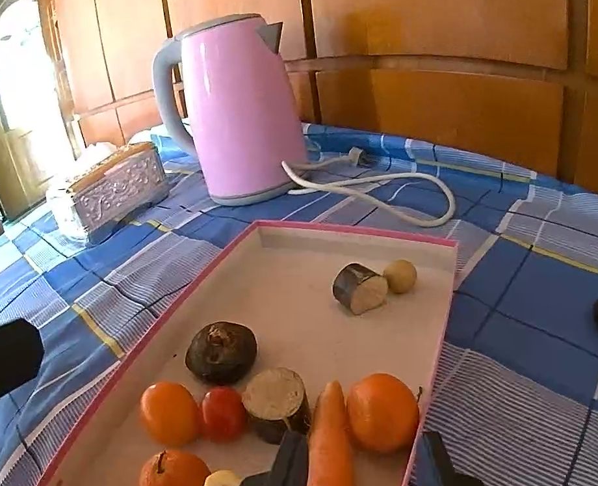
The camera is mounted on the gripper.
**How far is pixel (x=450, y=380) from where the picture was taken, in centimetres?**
22.4 centimetres

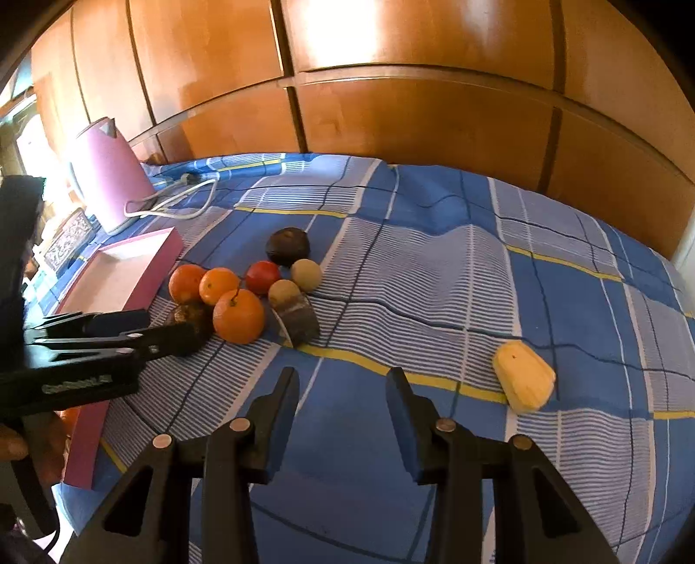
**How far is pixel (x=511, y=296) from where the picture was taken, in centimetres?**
18.1 centimetres

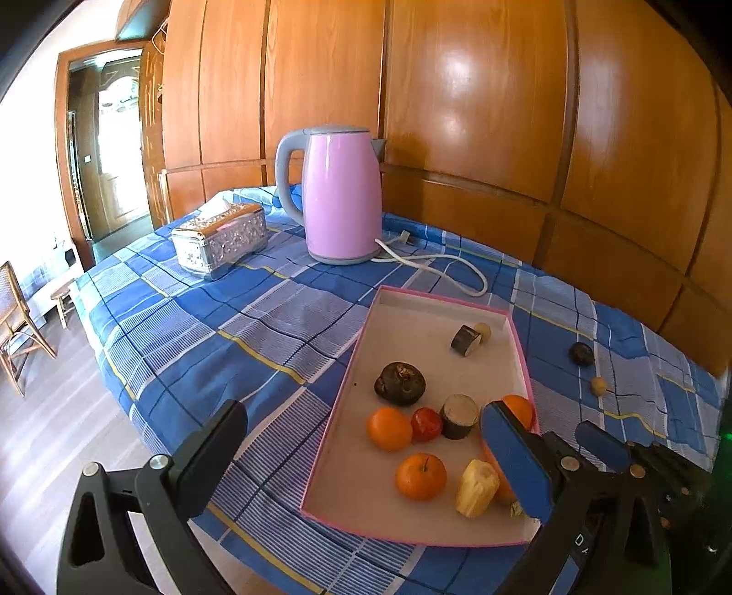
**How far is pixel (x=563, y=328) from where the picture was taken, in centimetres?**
38.6 centimetres

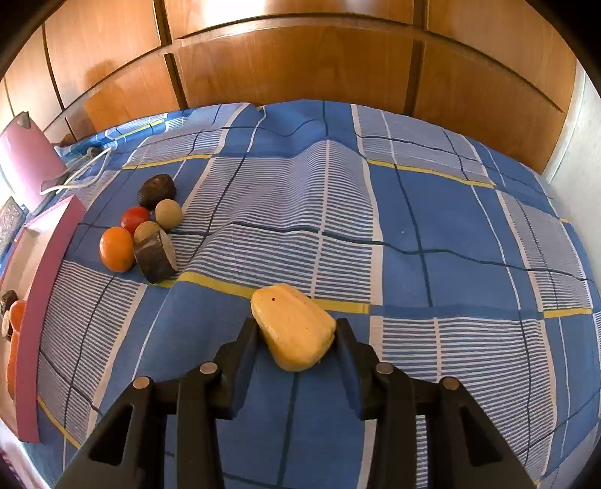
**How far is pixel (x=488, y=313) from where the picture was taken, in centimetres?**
11.7 centimetres

